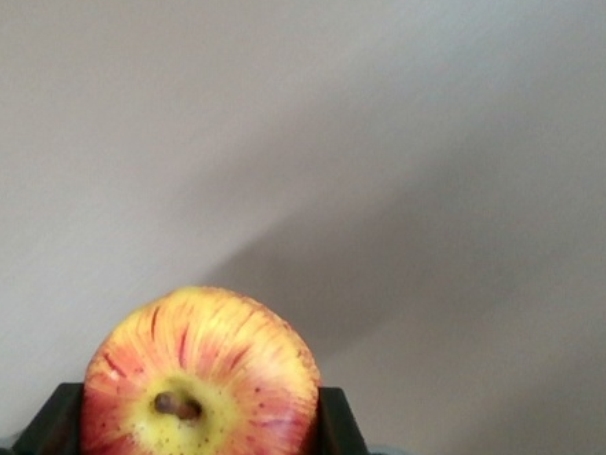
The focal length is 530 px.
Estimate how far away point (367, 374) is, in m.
0.284
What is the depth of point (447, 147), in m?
0.285
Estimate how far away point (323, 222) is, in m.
0.284
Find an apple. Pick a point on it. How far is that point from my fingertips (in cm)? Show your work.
Where the fingertips would meet: pixel (200, 428), depth ≈ 16.4 cm
Apple: pixel (199, 414), depth ≈ 13.7 cm
Forward = object depth - fingertip depth = 13.7 - 16.4 = -2.7 cm
Right of the fingertips ≈ 0.2 cm
Down from the fingertips ≈ -1.4 cm
Distance = √(forward² + right² + down²) = √((-2.7)² + 0.2² + (-1.4)²) = 3.0 cm
